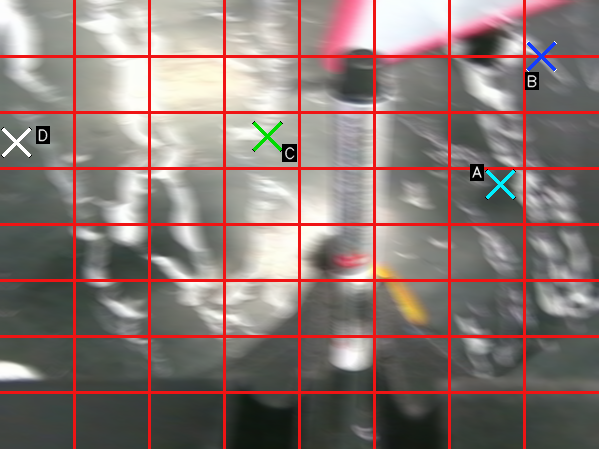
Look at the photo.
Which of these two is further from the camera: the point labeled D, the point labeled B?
The point labeled B is deeper.
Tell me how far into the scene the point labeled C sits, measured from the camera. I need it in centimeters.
It's 27.9 cm away.
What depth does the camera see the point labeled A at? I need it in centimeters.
Depth: 32.1 cm.
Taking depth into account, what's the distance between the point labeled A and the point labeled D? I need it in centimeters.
Somewhere around 26.7 cm.
